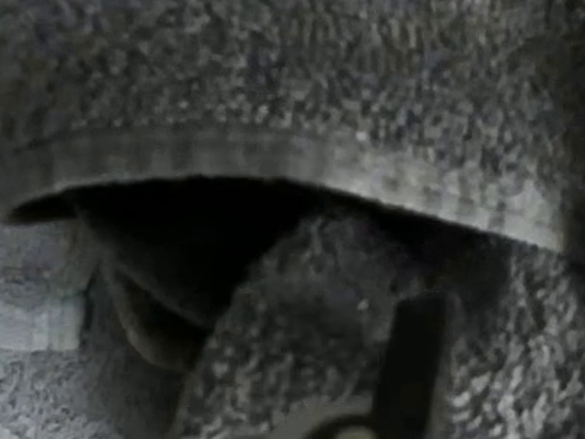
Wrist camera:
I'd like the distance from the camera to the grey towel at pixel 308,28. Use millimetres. Estimated at 178 mm.
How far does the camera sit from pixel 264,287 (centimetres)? 17.6 cm or so.
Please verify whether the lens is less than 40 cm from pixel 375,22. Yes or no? yes
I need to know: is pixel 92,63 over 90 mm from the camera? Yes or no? yes
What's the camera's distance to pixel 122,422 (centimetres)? 36.7 cm.
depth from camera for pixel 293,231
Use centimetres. 18.5 cm from the camera.
